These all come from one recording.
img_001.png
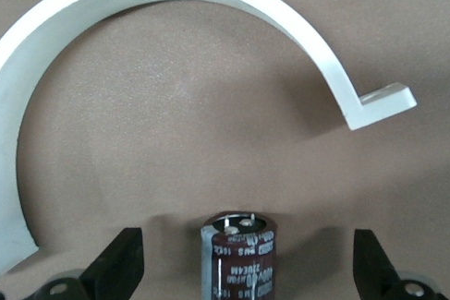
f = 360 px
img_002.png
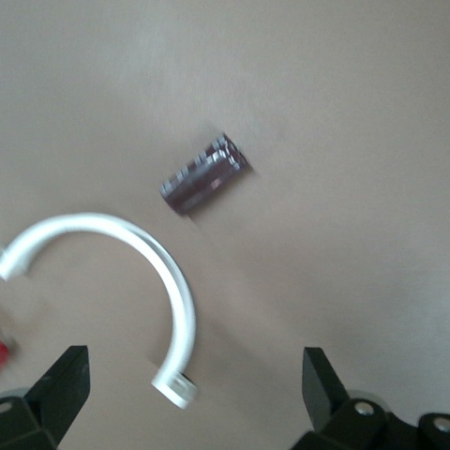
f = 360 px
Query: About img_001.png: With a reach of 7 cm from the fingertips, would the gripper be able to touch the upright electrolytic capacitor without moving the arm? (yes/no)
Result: Yes.
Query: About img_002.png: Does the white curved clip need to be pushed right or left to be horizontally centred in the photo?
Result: Right.
